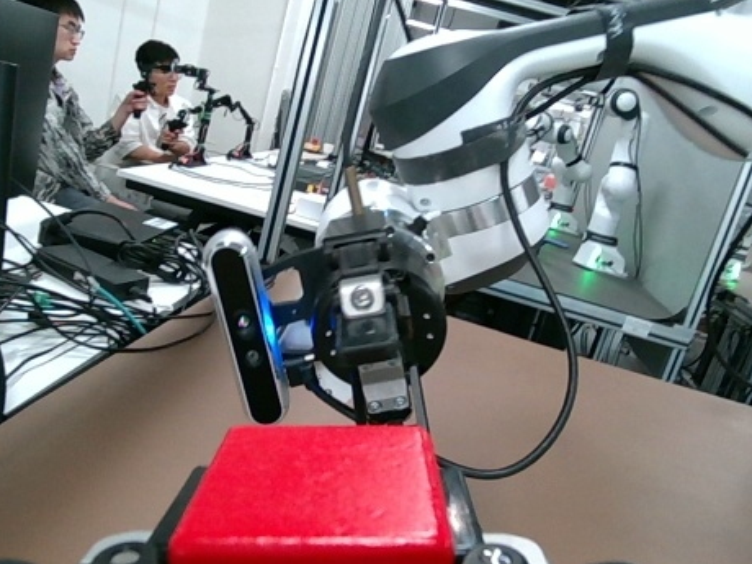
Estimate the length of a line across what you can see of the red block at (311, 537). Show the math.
Physical size ≈ 5.2 cm
Endpoints: (174, 537), (450, 537)
Apparent size = 450 - 174 = 276 px
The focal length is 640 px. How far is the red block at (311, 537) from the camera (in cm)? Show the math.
Distance = focal length * physical size / apparent size = 640 * 5.2 / 276 = 12.1 cm
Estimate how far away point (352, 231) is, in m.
0.358
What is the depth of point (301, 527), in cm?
12.1
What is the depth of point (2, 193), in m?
0.923
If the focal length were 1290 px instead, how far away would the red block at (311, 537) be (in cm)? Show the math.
Distance = focal length * physical size / apparent size = 1290 * 5.2 / 276 = 24.3 cm
